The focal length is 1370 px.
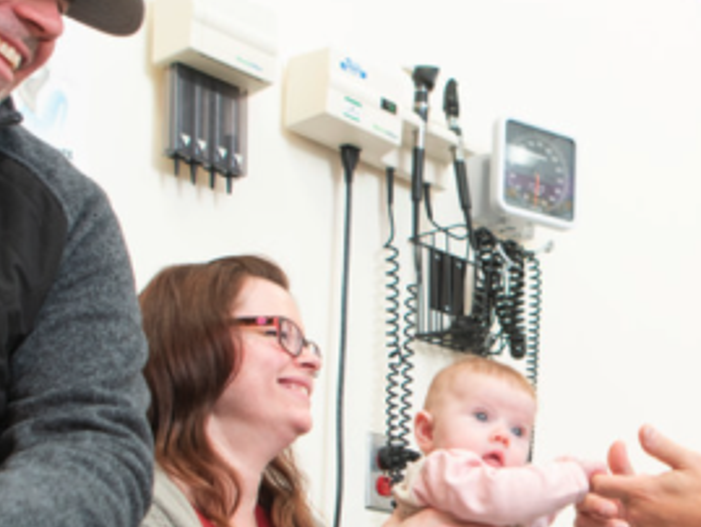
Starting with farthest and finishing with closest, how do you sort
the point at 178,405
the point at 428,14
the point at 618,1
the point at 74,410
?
the point at 618,1 → the point at 428,14 → the point at 178,405 → the point at 74,410

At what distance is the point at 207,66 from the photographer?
7.87 ft

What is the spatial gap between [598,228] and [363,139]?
2.87ft

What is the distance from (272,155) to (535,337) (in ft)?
2.44

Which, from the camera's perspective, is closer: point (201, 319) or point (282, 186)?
point (201, 319)

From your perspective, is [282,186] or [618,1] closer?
[282,186]

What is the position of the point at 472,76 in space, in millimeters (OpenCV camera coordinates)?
(269, -407, 3009)

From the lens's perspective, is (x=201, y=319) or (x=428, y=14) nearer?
(x=201, y=319)

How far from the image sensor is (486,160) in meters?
2.86

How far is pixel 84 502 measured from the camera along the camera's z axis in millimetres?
1343

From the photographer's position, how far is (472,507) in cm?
166

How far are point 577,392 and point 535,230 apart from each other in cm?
39

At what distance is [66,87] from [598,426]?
1.50m

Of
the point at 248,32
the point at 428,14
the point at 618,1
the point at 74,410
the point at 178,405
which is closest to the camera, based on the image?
the point at 74,410

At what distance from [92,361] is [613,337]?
6.41 feet

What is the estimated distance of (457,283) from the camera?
279 centimetres

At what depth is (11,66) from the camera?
1.56 metres

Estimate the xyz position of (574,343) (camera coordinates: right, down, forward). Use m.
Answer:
(0.51, 0.18, 3.12)

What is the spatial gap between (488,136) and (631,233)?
1.98ft

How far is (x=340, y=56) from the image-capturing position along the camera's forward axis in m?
2.55

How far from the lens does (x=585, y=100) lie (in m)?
3.32

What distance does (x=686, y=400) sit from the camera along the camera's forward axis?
3452 millimetres

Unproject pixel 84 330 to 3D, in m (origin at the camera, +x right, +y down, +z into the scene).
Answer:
(-0.28, 0.07, 1.53)
